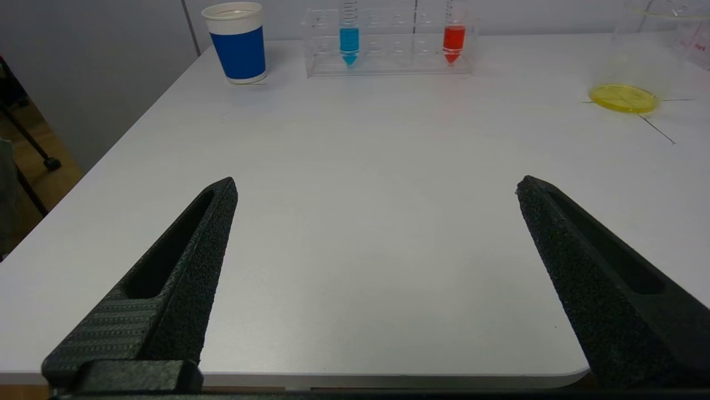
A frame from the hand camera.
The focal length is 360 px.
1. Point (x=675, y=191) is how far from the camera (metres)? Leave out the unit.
0.313
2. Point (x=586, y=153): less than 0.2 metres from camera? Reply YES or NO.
NO
